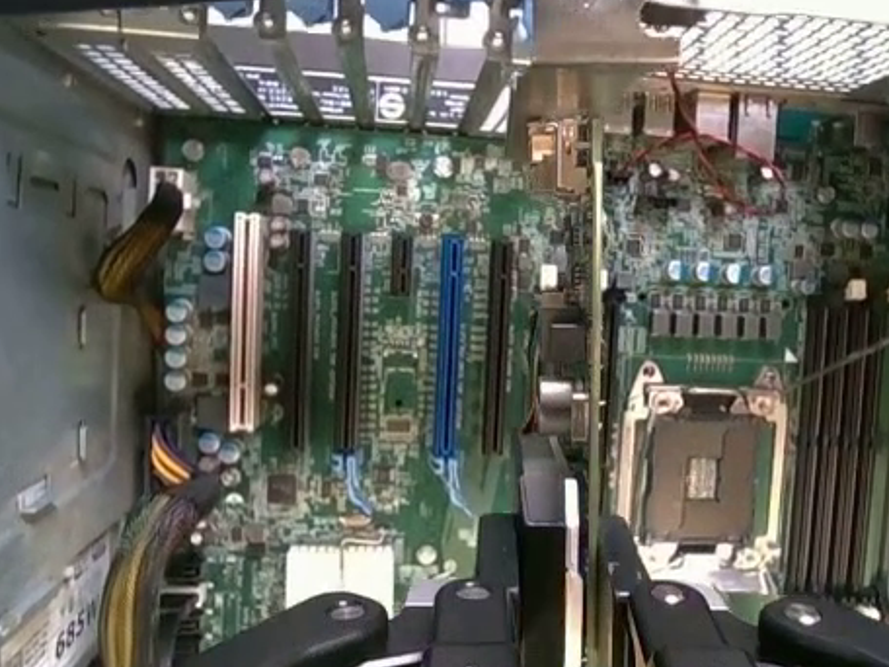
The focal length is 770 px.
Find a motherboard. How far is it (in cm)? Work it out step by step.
Pixel: (375, 291)
Opposite edges: (160, 383), (798, 371)
Apparent size = sqrt((798 - 160)^2 + (383 - 371)^2) = 638 px
True size ≈ 27.1 cm
Distance = focal length * true size / apparent size = 770 * 27.1 / 638 = 32.7 cm
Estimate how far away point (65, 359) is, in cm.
24.0
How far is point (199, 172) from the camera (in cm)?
30.7
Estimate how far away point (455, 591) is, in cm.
11.3
